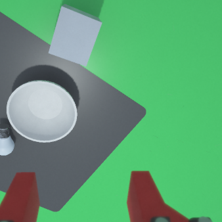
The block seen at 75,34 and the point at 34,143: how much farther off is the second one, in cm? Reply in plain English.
About 11.9 cm further away.
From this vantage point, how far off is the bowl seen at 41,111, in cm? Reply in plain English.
Roughly 32.7 cm.
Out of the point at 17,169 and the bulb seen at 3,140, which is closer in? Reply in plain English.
The bulb seen at 3,140, I think.
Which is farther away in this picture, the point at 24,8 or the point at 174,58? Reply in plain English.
The point at 174,58, it's more distant.
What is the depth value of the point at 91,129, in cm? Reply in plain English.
I'd say 35.7 cm.
